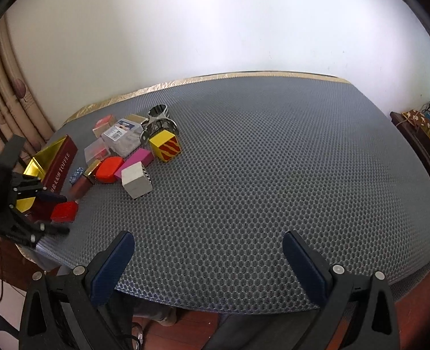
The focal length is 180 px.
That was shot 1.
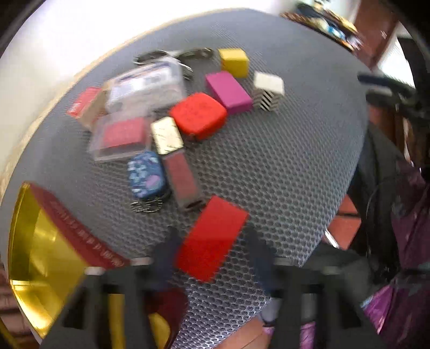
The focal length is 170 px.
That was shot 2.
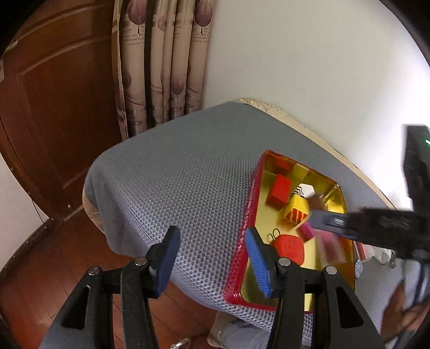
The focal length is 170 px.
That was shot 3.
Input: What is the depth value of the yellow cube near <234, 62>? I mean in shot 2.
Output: 14.9 cm.
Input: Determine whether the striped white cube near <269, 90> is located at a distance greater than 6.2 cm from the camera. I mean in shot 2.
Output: Yes.
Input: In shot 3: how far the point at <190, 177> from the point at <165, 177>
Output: 4.4 cm.
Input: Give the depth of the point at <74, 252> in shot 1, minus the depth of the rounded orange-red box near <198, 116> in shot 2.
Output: 4.8 cm.
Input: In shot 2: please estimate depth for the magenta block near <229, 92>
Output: 14.1 cm.
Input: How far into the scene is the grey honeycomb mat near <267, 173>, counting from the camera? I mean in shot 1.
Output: 21.8 cm.
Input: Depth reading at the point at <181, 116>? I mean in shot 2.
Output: 12.7 cm.
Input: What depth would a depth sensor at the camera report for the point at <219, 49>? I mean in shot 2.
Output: 18.8 cm.
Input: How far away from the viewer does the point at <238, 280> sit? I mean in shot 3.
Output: 13.9 cm.
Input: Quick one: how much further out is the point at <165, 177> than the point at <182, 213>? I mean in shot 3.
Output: 3.6 cm.
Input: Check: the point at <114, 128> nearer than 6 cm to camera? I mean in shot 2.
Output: No.
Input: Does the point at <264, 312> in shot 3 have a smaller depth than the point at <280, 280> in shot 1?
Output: No.
